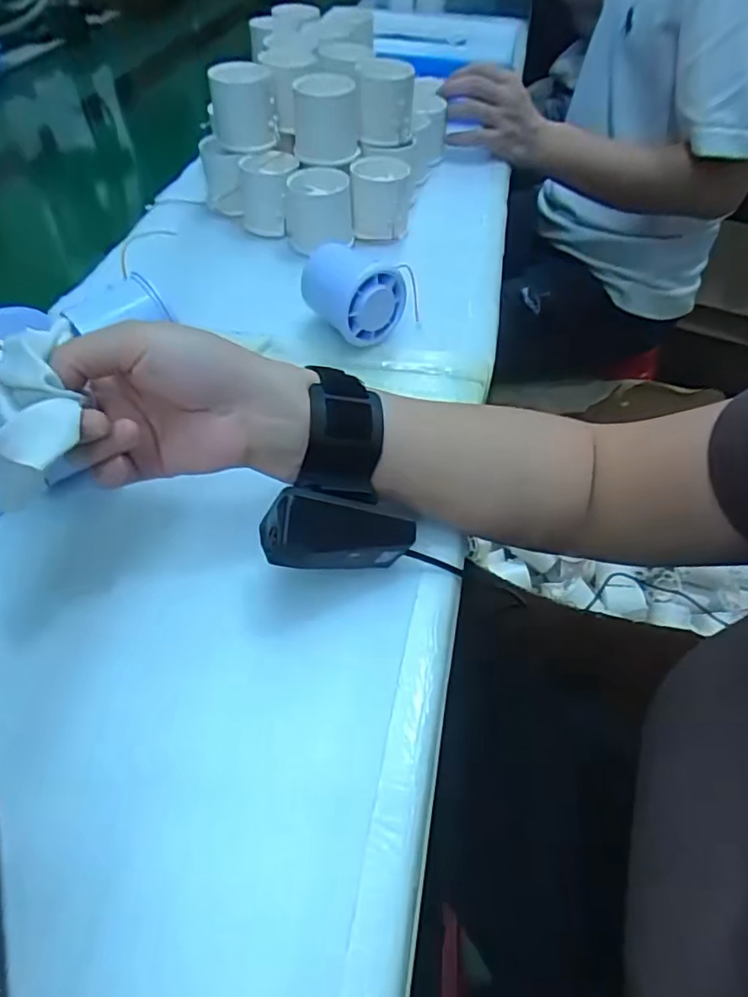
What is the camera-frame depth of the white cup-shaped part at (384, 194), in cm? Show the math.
Opposite edges: (380, 155), (380, 243)
Real span across the line of sight: about 7.8 cm
Apparent span = 243 - 155 = 88 px
Focal length: about 570 px
Depth = focal length * real span / apparent span = 570 * 7.8 / 88 = 50.5 cm
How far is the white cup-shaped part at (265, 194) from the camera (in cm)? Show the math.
Opposite edges: (274, 150), (257, 236)
Real span across the line of sight: about 7.7 cm
Apparent span = sqrt((274 - 257)^2 + (236 - 150)^2) = 88 px
Depth = focal length * real span / apparent span = 570 * 7.7 / 88 = 49.9 cm
